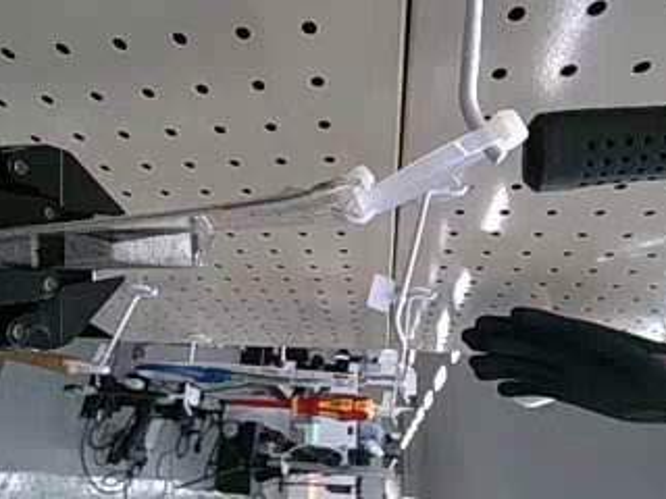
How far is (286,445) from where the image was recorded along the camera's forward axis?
373.1 cm

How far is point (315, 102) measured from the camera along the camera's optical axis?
0.225 m

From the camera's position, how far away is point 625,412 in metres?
0.365

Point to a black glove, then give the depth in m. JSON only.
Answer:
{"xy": [583, 364], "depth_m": 0.369}

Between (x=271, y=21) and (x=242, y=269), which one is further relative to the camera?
(x=242, y=269)

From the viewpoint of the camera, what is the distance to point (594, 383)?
0.370 meters

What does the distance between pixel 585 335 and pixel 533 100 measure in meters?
0.218

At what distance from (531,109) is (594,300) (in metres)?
0.264

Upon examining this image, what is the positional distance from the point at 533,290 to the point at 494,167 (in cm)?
18.6

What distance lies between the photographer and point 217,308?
1.652ft

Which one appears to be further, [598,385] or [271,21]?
[598,385]

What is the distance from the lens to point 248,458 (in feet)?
11.407

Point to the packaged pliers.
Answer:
[150, 248]

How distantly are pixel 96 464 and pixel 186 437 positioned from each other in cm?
88.2

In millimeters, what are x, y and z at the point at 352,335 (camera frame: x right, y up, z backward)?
(23, -107, -559)

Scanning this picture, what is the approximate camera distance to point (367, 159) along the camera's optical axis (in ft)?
0.854

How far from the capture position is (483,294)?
421 mm

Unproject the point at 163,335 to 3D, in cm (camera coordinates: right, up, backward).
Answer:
(-23.7, -12.0, -61.4)

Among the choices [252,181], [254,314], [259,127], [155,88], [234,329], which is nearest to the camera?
[155,88]
